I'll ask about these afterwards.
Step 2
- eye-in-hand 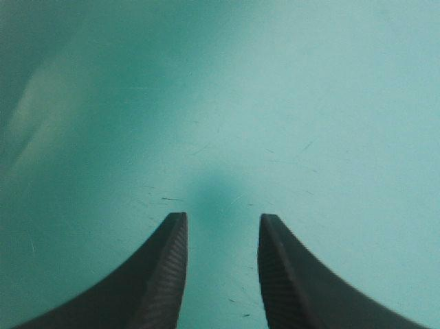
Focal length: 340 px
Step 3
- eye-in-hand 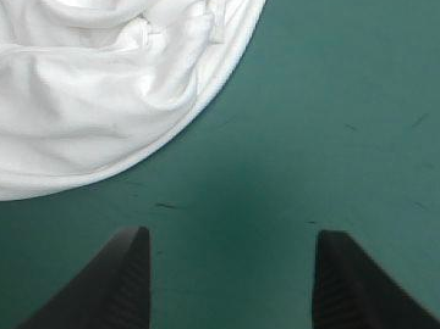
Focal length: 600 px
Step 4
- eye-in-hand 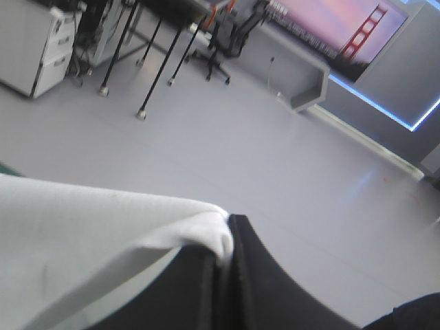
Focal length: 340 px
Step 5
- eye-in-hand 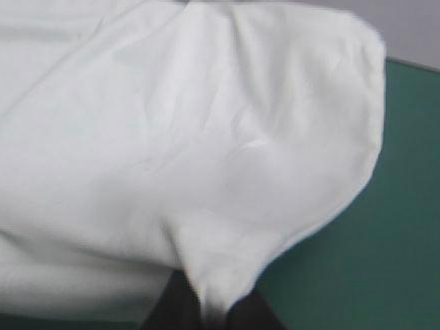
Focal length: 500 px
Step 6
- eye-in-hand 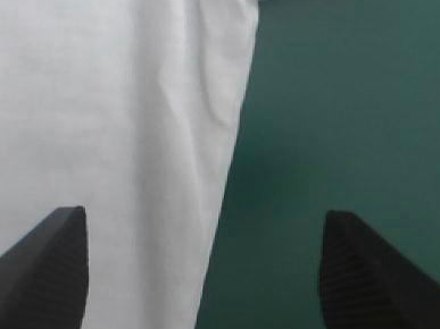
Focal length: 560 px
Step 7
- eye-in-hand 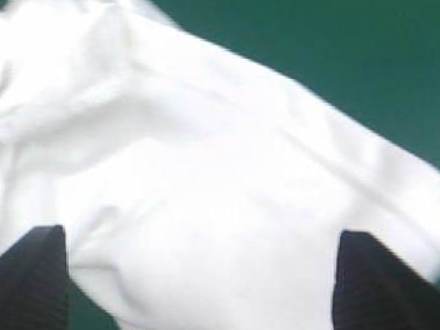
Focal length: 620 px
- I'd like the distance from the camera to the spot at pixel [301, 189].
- 28.4 cm
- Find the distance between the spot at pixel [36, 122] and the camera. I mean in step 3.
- 30.2 cm
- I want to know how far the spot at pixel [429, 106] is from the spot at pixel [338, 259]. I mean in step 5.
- 13.8 cm
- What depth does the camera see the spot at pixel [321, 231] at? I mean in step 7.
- 27.8 cm
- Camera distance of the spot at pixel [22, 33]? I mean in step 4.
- 205.9 cm
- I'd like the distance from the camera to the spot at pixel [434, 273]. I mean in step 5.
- 33.8 cm
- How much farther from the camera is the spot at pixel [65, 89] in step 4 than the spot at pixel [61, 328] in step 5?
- 224.9 cm
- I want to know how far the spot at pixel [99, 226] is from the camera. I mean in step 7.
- 30.5 cm
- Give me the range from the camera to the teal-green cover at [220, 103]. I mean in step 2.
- 33.7 cm
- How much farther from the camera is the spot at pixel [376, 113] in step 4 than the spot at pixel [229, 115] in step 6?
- 469.3 cm
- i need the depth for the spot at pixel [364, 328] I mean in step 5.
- 33.0 cm
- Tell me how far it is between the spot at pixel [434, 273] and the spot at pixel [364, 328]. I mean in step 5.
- 6.1 cm
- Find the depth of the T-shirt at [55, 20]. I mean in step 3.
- 29.4 cm
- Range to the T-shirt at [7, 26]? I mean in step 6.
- 17.8 cm
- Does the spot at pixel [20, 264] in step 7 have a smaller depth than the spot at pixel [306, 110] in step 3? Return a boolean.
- true
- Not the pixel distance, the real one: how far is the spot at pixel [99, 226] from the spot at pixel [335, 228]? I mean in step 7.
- 11.3 cm
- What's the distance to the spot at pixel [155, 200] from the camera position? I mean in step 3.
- 33.2 cm
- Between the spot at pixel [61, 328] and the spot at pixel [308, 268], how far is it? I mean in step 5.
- 17.2 cm
